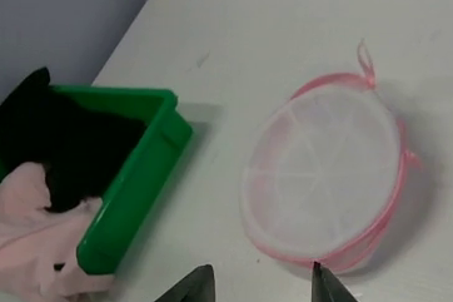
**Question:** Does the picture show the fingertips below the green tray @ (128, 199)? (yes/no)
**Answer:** Yes.

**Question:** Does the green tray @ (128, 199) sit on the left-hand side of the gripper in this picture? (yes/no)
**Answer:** yes

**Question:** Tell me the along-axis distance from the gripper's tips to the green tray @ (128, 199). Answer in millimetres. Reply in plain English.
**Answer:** About 280 millimetres, forward only.

